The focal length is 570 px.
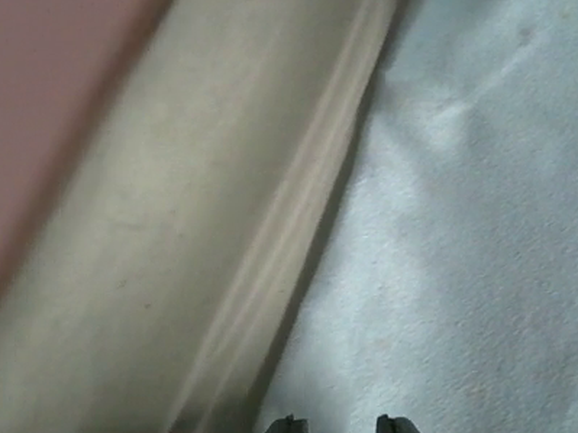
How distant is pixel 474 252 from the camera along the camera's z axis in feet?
0.368

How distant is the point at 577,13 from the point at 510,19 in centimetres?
1.6

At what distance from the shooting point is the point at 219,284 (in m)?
0.109

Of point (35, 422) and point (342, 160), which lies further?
point (342, 160)

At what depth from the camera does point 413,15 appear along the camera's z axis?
123mm

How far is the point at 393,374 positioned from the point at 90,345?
5.6 cm

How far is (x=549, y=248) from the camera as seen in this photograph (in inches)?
4.32

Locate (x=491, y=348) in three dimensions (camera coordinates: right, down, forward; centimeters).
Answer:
(3.9, 2.5, 10.6)

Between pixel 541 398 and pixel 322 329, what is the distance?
43 mm

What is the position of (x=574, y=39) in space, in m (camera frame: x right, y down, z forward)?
(0.063, -0.039, 0.123)

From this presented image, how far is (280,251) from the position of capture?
0.113 meters

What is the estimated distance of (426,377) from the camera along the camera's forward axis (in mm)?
107

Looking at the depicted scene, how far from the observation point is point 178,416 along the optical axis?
104mm

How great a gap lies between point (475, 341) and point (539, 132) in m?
0.047

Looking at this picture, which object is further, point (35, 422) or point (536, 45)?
point (536, 45)

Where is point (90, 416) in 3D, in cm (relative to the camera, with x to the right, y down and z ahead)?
(-3.4, 3.5, 9.9)

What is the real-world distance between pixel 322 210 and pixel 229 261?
0.070ft

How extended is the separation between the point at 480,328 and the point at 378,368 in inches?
0.84

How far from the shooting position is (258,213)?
0.370 feet

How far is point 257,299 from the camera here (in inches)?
4.36
